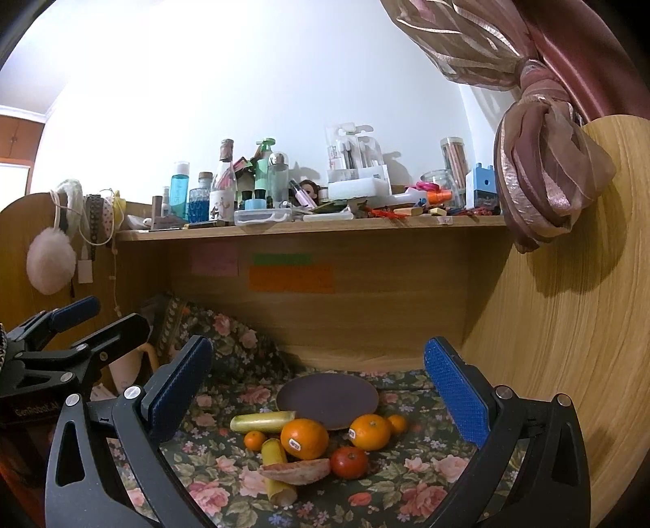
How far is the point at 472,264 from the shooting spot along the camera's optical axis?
480 millimetres

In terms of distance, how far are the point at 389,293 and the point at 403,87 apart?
1.726 feet

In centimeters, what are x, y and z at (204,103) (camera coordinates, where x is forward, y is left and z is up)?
(58.6, 34.7, 50.4)

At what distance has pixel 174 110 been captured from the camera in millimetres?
604

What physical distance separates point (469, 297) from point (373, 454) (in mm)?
391

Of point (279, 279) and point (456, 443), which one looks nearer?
point (456, 443)

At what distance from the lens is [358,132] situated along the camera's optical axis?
0.483 m

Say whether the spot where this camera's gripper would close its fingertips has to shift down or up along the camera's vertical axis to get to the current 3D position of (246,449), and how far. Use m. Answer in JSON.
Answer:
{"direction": "down", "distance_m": 0.239}

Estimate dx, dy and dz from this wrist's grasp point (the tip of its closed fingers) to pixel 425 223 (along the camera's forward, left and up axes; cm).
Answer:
(18.6, -14.3, 9.8)

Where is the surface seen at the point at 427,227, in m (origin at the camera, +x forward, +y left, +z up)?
(0.316, -0.149, 0.057)

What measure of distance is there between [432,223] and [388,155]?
29.5 cm

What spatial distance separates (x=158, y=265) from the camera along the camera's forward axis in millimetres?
584

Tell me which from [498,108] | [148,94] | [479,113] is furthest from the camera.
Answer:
[148,94]

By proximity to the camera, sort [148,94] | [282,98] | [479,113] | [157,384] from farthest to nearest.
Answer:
[148,94], [282,98], [479,113], [157,384]

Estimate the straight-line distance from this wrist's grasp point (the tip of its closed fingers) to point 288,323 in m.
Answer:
0.479

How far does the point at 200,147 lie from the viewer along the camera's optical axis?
60.1 centimetres

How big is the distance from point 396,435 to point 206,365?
1.206ft

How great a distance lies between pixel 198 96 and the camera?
586 mm

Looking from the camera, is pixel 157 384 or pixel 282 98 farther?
pixel 282 98

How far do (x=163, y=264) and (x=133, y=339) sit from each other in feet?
1.959

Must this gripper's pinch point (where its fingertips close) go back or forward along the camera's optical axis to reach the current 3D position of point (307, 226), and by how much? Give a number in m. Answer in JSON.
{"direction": "forward", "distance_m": 0.216}

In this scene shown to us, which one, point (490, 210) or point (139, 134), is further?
point (139, 134)

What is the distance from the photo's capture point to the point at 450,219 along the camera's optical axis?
307 mm

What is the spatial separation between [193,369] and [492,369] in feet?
1.551

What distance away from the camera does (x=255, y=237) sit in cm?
58.6

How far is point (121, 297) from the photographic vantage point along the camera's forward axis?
44.1 cm

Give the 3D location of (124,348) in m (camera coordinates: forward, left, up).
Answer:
(0.101, 0.106, -0.043)
